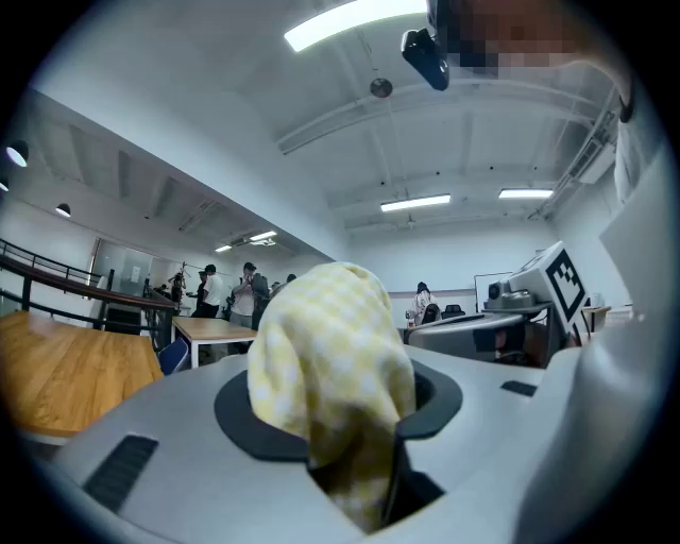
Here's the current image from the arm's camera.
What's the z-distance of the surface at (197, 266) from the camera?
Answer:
Approximately 4.9 metres.
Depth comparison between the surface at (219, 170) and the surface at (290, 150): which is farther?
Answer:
The surface at (290, 150).
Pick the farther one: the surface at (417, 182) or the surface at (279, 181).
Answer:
The surface at (417, 182).
